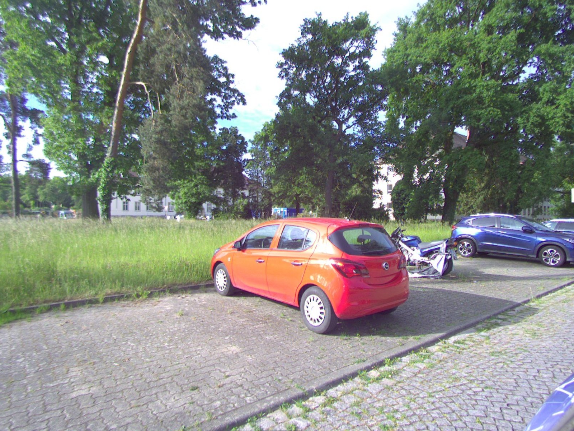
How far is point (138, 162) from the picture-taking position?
81.0 ft

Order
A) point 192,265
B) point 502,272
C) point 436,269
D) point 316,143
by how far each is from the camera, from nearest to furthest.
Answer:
point 192,265 → point 436,269 → point 502,272 → point 316,143

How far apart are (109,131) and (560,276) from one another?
2558 centimetres

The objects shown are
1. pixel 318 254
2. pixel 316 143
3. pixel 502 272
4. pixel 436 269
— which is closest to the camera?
pixel 318 254

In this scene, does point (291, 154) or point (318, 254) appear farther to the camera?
point (291, 154)

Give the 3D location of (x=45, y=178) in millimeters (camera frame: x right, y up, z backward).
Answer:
(-25032, 3700, -36385)

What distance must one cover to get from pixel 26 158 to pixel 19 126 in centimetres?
555

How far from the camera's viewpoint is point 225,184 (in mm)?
51754

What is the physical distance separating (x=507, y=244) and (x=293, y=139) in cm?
2016

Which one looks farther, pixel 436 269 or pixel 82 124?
pixel 82 124

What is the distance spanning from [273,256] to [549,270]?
346 inches

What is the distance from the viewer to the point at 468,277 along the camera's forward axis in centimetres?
851

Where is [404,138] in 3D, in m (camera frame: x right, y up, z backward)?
(8.39, 5.28, -25.66)

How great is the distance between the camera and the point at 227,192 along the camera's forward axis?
51913 millimetres

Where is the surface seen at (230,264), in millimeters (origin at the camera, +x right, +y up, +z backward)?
(-1025, -857, -6445)

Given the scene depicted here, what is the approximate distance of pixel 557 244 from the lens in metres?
11.3

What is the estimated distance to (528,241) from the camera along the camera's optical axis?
11812mm

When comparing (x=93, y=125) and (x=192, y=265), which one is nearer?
(x=192, y=265)

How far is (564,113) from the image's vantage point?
26921 millimetres

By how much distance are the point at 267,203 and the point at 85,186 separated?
92.1 ft

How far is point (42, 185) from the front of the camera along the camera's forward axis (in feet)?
121

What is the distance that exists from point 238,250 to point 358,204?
32.5m

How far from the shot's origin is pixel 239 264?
6.19 meters
